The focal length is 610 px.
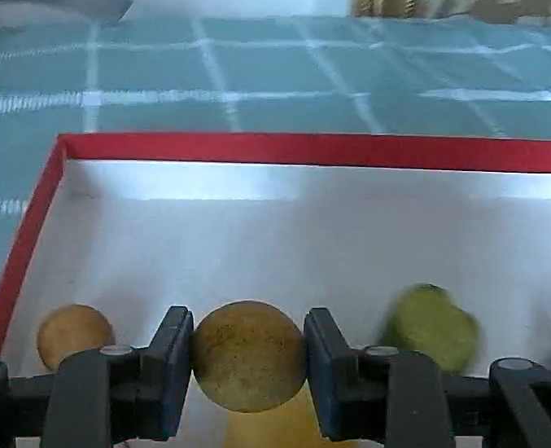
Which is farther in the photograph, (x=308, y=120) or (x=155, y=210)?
(x=308, y=120)

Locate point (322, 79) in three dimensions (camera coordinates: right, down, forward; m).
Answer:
(0.035, -0.106, 0.441)

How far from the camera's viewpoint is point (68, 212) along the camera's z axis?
27.1 cm

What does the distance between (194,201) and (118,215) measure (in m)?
0.038

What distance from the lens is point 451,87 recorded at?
0.454 m

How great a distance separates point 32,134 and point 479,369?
10.72 inches

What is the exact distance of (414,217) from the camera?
300 mm

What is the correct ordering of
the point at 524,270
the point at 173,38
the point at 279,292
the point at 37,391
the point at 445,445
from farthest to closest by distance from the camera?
the point at 173,38 > the point at 524,270 > the point at 279,292 > the point at 37,391 > the point at 445,445

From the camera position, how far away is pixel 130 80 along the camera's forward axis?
40.9cm

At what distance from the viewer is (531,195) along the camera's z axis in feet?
1.059

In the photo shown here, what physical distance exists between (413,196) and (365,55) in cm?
21.7

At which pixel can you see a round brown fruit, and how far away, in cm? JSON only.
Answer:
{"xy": [249, 355], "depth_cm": 13.0}

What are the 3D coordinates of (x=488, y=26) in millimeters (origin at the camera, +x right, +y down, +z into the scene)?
(231, -208, 604)

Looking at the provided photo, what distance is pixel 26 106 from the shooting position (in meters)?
0.362

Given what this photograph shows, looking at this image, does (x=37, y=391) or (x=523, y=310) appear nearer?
(x=37, y=391)

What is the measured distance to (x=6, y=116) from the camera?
349 millimetres

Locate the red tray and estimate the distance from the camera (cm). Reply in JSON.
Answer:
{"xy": [339, 148], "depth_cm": 29.9}

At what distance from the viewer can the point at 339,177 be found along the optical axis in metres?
0.303

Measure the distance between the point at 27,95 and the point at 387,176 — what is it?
0.239 meters
